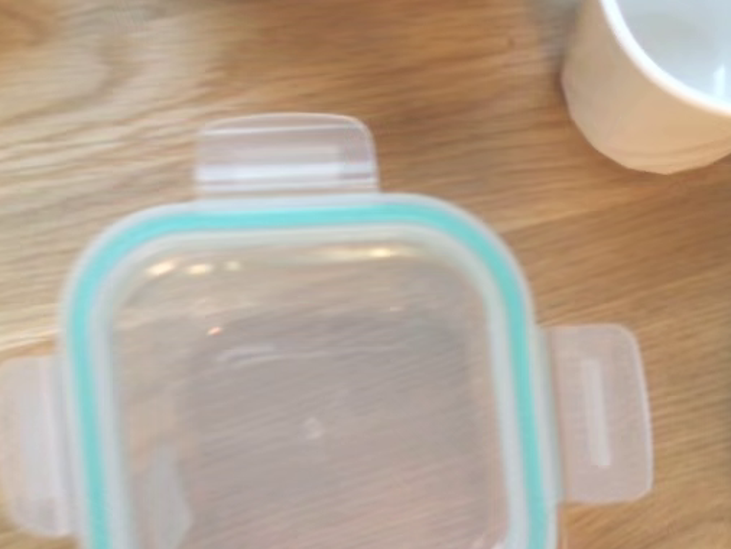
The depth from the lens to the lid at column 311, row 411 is 29.9 cm.
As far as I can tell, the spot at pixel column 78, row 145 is 31.3 cm from the camera.
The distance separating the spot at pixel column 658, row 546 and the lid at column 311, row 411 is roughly 13.0 cm.
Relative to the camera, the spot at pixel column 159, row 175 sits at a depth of 31.2 cm.
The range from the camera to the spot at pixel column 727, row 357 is 30.6 cm.
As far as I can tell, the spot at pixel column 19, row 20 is 31.7 cm from the camera.
